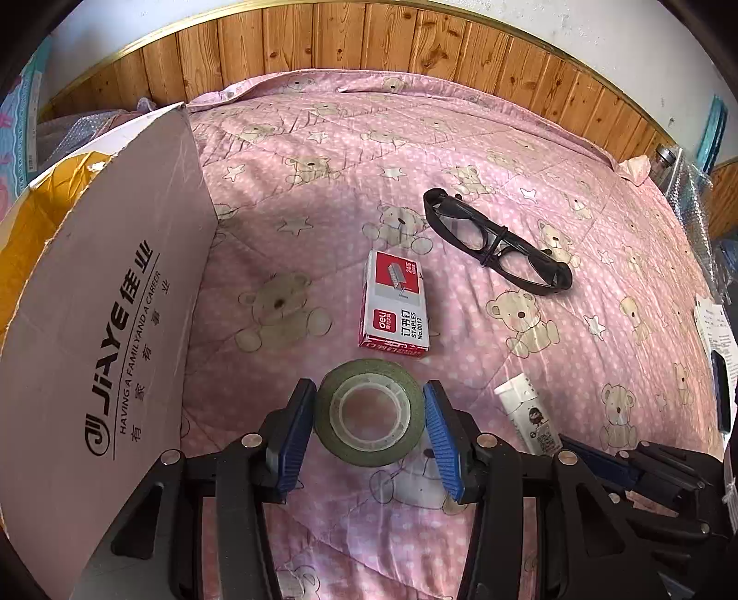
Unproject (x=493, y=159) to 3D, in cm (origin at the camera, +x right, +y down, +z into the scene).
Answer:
(17.9, -22.1, 33.6)

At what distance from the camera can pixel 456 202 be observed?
22.3 centimetres

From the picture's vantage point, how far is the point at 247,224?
224 mm

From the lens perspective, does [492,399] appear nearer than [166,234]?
No

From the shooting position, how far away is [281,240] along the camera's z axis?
21.6 cm

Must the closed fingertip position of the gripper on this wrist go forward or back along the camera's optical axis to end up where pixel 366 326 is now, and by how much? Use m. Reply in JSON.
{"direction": "forward", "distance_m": 0.035}

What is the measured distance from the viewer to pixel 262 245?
0.213 meters

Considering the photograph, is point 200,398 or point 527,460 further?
point 200,398

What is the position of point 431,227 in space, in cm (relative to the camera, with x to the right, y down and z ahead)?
(5.5, -7.5, 23.8)

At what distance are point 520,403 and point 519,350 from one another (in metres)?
0.070

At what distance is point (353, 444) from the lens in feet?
0.373

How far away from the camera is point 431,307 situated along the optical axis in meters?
0.194

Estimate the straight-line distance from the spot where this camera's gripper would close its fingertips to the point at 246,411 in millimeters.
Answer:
76

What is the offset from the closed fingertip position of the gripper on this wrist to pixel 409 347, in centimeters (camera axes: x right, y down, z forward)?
(2.4, -1.4, 3.4)

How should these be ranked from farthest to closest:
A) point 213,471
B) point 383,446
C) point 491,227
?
point 491,227 > point 383,446 > point 213,471

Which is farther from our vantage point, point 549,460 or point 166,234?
point 166,234

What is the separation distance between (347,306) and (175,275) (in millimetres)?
116

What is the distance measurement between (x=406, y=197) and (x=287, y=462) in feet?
0.813

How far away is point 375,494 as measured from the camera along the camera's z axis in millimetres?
130

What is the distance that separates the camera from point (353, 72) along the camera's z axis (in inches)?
15.14

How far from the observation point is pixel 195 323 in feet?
0.566

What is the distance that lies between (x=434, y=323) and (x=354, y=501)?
0.122m

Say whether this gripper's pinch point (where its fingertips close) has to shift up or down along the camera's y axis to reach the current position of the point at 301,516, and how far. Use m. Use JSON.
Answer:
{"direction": "down", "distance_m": 0.074}

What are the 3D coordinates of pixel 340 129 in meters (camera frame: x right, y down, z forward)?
(-0.039, -0.251, 0.327)

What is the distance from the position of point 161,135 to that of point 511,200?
33.6 centimetres

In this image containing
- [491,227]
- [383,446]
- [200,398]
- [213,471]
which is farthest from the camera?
[491,227]

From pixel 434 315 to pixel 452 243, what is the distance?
2.92 inches
